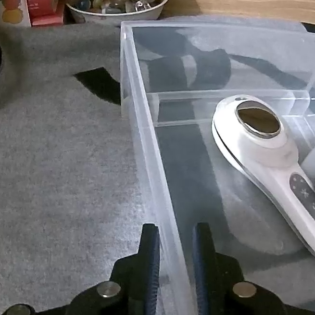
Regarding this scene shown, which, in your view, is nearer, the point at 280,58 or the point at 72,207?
the point at 72,207

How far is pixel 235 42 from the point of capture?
7.10 inches

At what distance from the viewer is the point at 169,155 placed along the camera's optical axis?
198 mm

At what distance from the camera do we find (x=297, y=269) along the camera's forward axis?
0.507 ft

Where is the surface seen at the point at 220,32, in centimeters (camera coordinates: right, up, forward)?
(3.9, 8.0, 17.3)

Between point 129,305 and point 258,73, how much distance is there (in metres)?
0.19

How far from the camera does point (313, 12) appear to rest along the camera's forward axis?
0.37 meters

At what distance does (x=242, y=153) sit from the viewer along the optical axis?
0.552 ft

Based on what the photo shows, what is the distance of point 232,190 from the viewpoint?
185mm

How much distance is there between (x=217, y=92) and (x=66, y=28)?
0.14 m

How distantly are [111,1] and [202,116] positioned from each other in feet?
0.46

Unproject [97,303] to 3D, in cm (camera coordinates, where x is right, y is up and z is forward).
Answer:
(-1.6, -3.9, 7.1)

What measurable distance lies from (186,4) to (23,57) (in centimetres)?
22.1

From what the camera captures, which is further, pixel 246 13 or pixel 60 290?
pixel 246 13

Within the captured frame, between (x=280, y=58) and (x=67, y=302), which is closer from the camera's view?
(x=67, y=302)

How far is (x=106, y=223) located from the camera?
0.17m

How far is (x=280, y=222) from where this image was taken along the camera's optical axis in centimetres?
17.3
